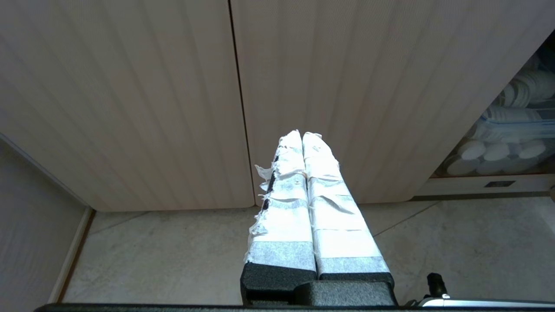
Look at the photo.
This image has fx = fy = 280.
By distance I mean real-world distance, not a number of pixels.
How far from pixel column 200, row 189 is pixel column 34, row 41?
About 0.406 m, straight-line.
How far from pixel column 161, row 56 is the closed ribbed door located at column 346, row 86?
About 0.267 m, straight-line.
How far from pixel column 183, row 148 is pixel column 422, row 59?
About 0.425 m, straight-line.
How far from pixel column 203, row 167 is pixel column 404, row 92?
About 0.408 m, straight-line.
